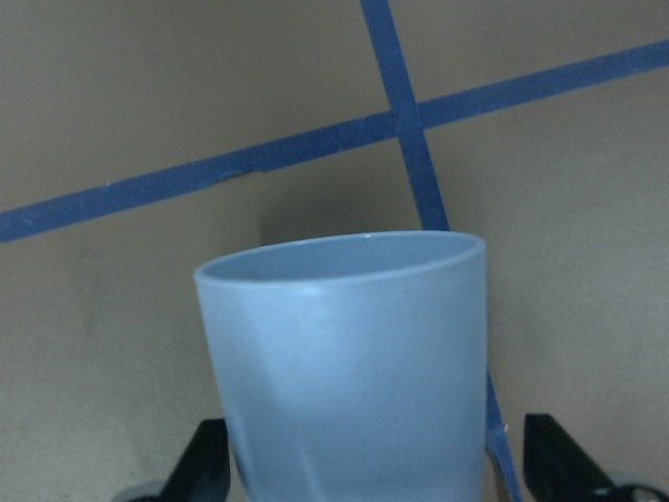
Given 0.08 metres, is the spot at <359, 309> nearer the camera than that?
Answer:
No
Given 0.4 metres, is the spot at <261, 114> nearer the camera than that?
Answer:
Yes
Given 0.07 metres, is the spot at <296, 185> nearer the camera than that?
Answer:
No
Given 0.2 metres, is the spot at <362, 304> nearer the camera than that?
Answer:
Yes
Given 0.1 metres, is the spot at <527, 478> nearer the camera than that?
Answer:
No
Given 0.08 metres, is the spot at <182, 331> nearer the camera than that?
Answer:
No
